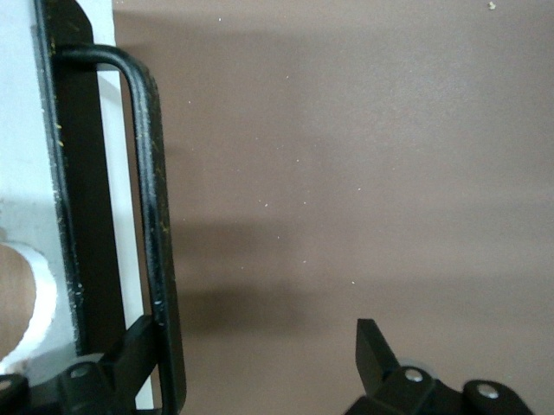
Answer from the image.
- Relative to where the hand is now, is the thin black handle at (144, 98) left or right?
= left
